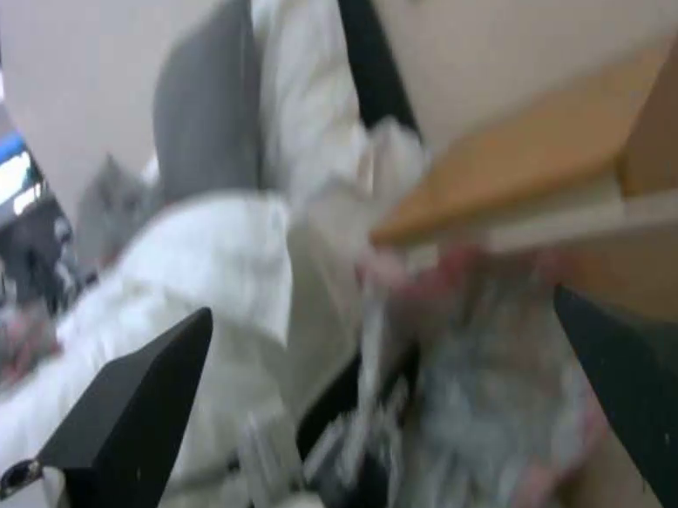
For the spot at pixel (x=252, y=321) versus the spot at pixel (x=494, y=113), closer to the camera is the spot at pixel (x=252, y=321).
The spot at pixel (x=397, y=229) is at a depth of 25.1 in.
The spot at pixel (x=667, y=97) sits 19.8 in from the camera.
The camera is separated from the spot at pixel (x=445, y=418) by 12.0 in.
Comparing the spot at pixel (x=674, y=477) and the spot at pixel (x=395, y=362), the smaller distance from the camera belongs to the spot at pixel (x=674, y=477).
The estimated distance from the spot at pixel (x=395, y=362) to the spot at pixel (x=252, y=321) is 9.5 in.
